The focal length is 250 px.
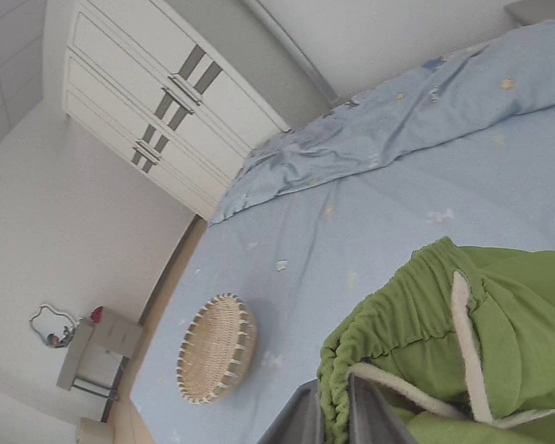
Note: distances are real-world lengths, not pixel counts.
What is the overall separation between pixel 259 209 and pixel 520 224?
0.859 metres

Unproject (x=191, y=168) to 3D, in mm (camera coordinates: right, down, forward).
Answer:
(-671, -419, 1979)

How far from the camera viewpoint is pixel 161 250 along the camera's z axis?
3.363 metres

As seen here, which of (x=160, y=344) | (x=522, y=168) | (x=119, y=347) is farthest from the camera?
(x=119, y=347)

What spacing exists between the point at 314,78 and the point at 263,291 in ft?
4.792

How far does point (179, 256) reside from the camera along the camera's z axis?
11.988 feet

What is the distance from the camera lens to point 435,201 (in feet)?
1.366

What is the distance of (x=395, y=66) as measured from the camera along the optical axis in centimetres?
128.4

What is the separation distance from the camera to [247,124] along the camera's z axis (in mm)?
1441

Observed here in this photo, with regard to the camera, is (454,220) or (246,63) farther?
(246,63)

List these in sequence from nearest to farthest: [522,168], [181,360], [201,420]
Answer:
[522,168]
[201,420]
[181,360]

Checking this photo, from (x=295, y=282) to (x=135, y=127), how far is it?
186.2 centimetres

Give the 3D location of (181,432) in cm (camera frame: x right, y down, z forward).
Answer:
(-28.5, 54.5, 53.6)

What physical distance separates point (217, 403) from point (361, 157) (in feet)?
2.356

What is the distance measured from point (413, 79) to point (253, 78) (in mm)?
862

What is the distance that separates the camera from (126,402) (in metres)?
2.297

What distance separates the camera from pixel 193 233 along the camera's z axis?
379.6cm

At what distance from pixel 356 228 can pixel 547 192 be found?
1.224ft

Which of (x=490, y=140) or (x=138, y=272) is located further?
(x=138, y=272)

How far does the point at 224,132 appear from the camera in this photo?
5.094 feet

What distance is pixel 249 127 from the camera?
1450 millimetres

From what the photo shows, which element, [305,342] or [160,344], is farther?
[160,344]

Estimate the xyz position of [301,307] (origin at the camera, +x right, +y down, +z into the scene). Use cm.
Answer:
(4.7, 17.7, 50.7)
